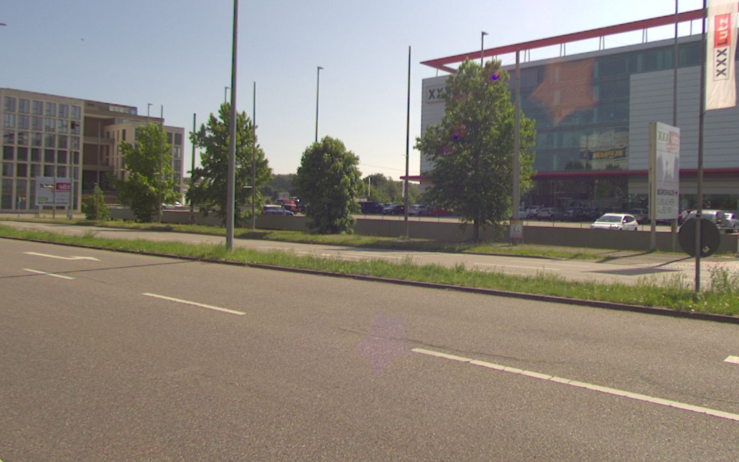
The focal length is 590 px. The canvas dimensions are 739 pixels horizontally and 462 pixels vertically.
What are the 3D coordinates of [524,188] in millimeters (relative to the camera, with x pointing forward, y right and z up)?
(31006, 8246, 2187)

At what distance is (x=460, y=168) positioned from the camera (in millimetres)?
30829

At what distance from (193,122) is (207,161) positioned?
6.14m

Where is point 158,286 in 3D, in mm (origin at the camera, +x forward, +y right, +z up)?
(11246, -3867, -976)

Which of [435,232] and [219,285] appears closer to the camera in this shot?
[219,285]

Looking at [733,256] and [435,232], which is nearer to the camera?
[733,256]

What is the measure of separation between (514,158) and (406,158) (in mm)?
7851

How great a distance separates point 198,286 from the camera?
11317 mm

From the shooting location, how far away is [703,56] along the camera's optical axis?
922 inches

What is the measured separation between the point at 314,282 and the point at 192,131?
147 feet

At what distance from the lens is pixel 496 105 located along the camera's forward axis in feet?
101

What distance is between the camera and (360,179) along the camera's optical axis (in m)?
42.1

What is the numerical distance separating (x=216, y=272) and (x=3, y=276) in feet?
14.9

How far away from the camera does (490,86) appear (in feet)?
104

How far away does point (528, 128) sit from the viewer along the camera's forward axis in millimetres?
32047

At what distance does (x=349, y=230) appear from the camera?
1673 inches

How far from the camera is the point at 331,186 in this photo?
1610 inches

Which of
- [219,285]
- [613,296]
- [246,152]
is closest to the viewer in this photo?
[613,296]

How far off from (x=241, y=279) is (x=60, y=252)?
1107 centimetres

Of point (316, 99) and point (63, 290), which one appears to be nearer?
point (63, 290)

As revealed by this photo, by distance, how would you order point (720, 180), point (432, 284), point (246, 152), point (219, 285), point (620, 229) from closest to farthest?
point (432, 284) → point (219, 285) → point (620, 229) → point (246, 152) → point (720, 180)

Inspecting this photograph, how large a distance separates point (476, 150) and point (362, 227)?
16911 millimetres

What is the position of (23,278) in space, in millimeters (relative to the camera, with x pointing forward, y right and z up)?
(13030, -7265, -947)
